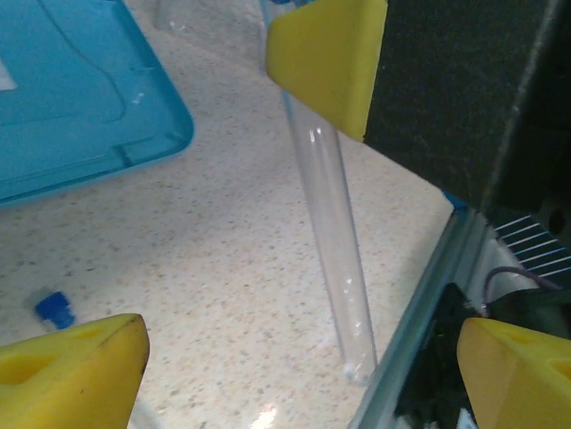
Turning the photo upside down by flipping it top to bottom, on which side would the blue lid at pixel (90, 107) appear, right or left? Return JSON.
Answer: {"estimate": "left"}
Is more or less of the blue lid found on the photo's left half than on its right half? Return JSON.
Answer: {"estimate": "more"}
